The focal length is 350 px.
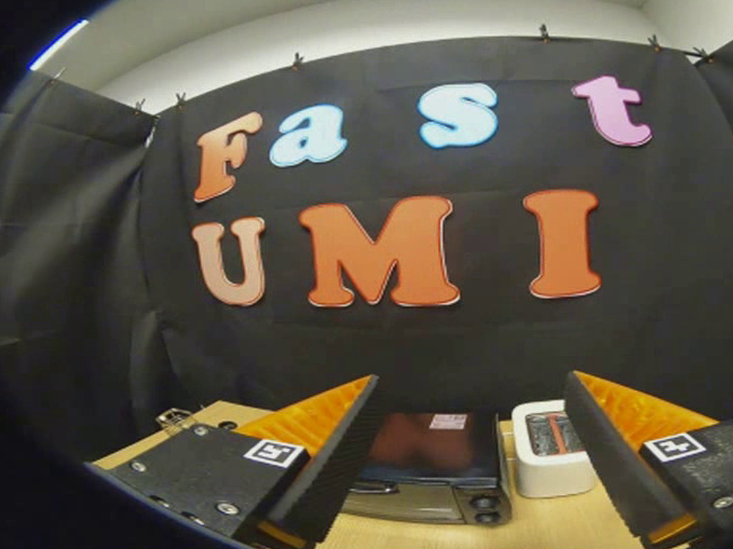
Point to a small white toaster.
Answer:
(554,460)

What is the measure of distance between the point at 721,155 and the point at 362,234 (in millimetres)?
939

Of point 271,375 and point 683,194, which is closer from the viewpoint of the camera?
point 683,194

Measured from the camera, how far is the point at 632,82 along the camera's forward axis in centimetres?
55.6

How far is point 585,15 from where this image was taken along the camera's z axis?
2.953 ft

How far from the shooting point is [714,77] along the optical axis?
0.48 meters

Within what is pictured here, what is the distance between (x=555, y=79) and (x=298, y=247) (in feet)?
2.54

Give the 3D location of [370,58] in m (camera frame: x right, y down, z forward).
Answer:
(-0.035, -0.626, 0.755)

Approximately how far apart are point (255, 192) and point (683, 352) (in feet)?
3.82

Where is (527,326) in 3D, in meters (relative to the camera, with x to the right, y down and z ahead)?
(0.332, 0.130, 0.681)

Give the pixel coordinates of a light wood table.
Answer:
(443, 546)

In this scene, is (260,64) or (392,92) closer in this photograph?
(392,92)

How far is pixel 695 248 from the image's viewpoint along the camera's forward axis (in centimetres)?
54.0

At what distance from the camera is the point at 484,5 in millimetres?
1031

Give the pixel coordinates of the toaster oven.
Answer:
(432, 477)

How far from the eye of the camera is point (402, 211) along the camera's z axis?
0.75m

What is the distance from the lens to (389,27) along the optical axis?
1147 millimetres

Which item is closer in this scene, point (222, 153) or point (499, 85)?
point (499, 85)

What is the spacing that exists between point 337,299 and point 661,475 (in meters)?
0.78

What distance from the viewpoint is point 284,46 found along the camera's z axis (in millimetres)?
1273
